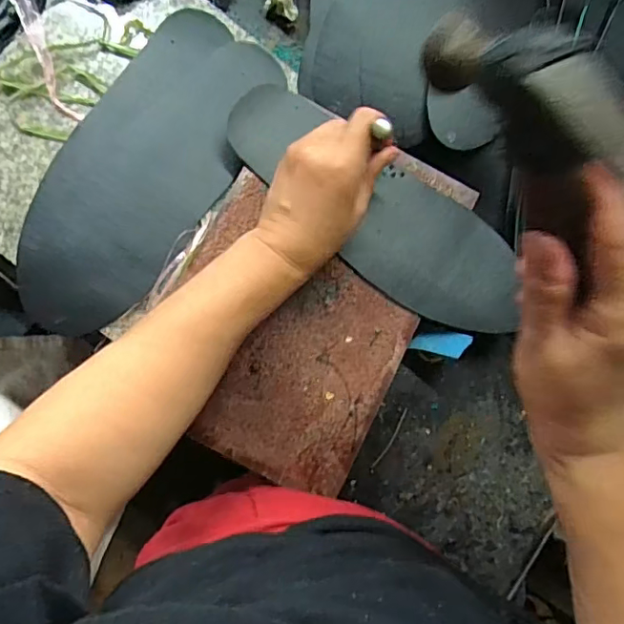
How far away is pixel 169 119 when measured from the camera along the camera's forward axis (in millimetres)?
442

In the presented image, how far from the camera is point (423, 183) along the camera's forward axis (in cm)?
44.3

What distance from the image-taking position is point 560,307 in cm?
23.6

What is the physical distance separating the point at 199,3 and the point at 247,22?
0.045 meters

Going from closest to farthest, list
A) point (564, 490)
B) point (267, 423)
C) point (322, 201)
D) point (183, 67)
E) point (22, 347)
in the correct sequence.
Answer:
point (564, 490), point (322, 201), point (267, 423), point (183, 67), point (22, 347)

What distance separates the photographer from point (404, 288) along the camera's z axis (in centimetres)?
42.9

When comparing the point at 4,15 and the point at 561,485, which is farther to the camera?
the point at 4,15

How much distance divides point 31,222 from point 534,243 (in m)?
0.367

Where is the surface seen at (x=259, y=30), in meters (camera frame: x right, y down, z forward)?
(-0.048, -0.257, 0.489)

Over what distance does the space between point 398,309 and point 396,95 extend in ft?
0.587

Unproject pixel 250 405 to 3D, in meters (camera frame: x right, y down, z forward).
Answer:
(-0.046, 0.070, 0.402)

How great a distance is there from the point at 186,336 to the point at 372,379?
0.157m

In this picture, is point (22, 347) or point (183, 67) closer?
point (183, 67)

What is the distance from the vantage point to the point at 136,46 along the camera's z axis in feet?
1.487

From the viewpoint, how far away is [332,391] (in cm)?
41.0

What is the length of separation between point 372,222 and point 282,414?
167 millimetres

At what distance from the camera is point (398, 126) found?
0.450 metres

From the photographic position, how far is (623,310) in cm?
22.2

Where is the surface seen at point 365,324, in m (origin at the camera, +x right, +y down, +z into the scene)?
(0.042, 0.010, 0.420)

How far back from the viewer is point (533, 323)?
0.249m

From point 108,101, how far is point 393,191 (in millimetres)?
242

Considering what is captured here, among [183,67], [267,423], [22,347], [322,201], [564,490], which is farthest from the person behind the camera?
[22,347]

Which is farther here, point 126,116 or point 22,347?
point 22,347
